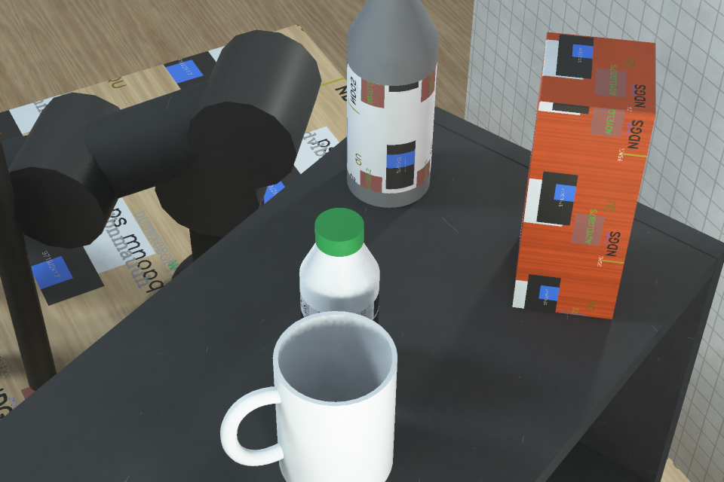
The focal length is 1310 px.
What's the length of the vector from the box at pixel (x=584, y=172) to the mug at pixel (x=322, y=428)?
238 millimetres.

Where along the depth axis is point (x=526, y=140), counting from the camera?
1848 millimetres.

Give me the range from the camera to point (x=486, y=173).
1037 millimetres.

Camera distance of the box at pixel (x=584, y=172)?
837 millimetres.

